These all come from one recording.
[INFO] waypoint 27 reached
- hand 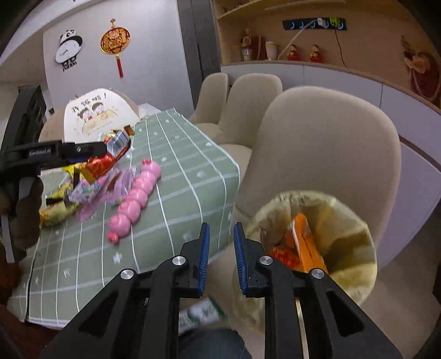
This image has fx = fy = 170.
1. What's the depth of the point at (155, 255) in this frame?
0.178 m
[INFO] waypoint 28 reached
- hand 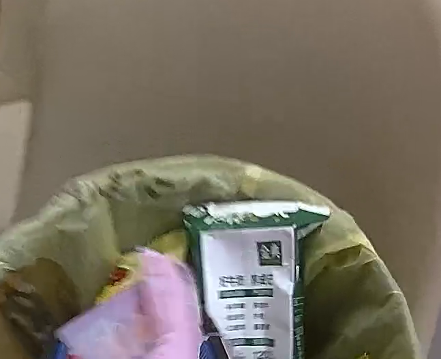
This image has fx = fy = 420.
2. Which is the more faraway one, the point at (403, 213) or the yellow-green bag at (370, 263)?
the point at (403, 213)
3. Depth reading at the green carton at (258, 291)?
0.219 m
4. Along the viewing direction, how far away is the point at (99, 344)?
0.165 m
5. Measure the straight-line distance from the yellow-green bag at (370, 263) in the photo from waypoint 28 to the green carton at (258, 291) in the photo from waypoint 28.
0.062 m
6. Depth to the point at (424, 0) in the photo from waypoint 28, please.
0.279 m
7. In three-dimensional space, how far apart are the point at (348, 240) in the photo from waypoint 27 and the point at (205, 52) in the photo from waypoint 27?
1.831 m
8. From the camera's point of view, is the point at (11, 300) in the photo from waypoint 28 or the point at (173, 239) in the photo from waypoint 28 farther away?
the point at (173, 239) in the photo from waypoint 28
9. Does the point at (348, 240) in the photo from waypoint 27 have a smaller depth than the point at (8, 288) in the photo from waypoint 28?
no
